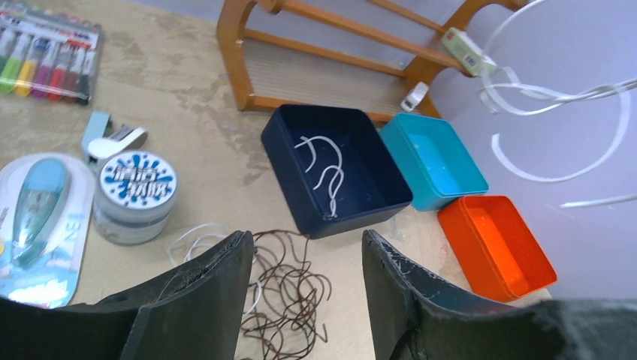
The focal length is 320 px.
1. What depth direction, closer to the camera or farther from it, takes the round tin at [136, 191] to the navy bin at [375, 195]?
farther
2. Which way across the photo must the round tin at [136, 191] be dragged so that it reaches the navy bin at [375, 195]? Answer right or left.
right
